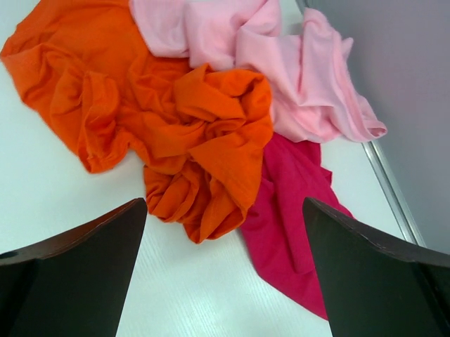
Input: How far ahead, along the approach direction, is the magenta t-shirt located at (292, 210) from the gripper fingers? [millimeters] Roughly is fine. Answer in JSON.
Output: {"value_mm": 110}
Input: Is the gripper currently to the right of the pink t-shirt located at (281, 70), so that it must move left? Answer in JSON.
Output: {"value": false}
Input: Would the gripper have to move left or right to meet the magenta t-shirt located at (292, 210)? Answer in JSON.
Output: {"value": "right"}
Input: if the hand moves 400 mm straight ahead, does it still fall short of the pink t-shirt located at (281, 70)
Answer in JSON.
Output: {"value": false}
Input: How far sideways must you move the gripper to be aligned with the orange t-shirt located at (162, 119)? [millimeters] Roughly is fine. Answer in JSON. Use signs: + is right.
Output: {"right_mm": -78}
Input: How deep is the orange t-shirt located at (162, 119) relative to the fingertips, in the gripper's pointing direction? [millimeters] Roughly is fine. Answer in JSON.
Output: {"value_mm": 186}
